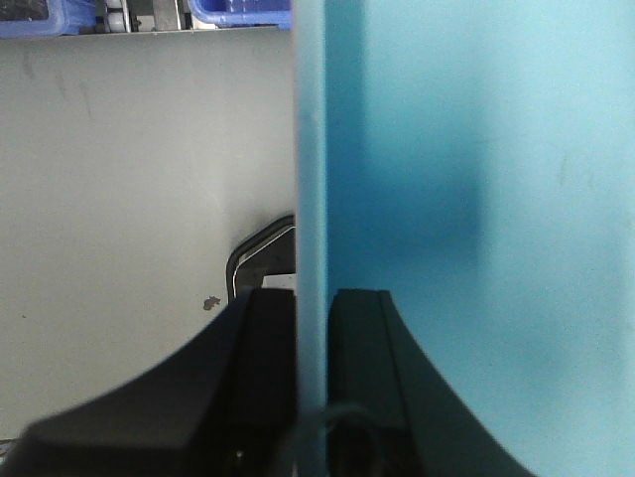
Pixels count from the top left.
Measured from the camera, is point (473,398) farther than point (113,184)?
no
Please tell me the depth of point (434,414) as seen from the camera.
71 mm
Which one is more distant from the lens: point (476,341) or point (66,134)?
point (66,134)
